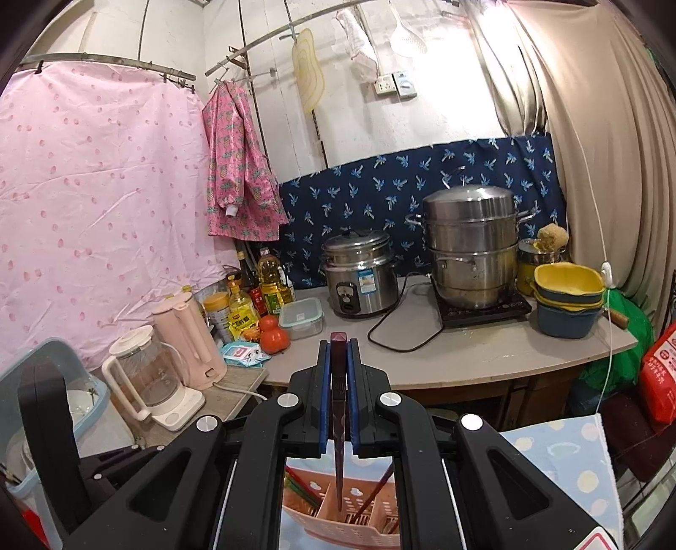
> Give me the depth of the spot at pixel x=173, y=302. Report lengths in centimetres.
58.0 centimetres
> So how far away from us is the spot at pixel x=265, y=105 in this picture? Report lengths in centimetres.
103.1 centimetres
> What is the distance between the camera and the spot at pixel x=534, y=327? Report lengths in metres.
0.579 metres
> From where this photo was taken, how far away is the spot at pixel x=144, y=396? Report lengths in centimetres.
45.7 centimetres
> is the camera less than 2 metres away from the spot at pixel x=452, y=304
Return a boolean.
true
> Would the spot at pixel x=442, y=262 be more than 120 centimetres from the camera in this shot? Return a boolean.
false
